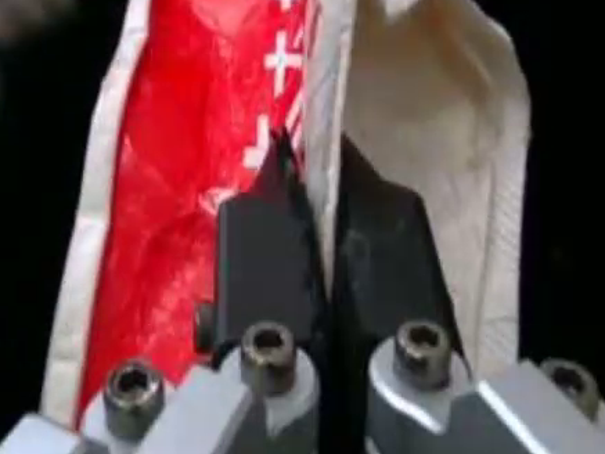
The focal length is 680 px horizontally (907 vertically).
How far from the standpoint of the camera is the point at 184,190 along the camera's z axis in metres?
0.157

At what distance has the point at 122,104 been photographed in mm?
166

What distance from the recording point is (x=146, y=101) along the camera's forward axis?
0.546 feet

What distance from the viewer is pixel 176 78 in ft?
0.547

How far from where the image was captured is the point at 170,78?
168mm

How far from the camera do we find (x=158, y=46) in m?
0.171

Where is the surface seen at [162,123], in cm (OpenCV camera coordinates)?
(-3.5, -1.9, 16.4)

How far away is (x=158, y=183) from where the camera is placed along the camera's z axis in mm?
159

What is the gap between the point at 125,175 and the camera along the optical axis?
0.161m

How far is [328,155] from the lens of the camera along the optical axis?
12.0 centimetres
